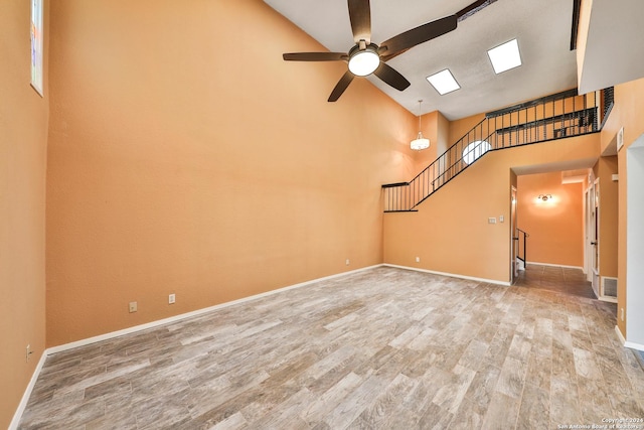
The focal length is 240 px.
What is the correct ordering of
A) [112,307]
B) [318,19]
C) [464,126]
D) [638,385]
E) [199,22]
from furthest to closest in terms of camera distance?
[464,126] → [318,19] → [199,22] → [112,307] → [638,385]

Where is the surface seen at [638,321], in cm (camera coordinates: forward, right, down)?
(250, 335, 113)

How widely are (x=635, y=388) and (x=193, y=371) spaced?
3664mm

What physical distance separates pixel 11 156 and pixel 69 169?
3.38ft

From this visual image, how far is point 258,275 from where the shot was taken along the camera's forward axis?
398cm

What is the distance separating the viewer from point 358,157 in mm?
6074

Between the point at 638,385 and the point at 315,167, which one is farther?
the point at 315,167

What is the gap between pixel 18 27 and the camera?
65.6 inches

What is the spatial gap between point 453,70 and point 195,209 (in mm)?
6725

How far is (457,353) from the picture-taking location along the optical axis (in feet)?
7.84

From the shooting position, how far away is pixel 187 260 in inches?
127

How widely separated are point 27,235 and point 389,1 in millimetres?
5684

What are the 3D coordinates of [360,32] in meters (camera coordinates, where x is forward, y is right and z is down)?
(2.71, 0.44, -2.09)

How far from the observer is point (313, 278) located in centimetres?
493

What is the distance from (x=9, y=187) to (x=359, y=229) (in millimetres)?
5465

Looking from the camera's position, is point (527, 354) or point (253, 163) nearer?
point (527, 354)

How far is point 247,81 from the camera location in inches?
155

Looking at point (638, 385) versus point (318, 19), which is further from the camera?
point (318, 19)

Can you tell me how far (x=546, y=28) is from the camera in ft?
14.9

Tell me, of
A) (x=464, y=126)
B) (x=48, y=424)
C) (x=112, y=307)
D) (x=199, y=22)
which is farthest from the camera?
(x=464, y=126)

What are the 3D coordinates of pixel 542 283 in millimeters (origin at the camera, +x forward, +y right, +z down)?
(5266, 4922, 1525)

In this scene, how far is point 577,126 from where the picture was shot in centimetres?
518

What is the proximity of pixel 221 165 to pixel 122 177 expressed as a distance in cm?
120
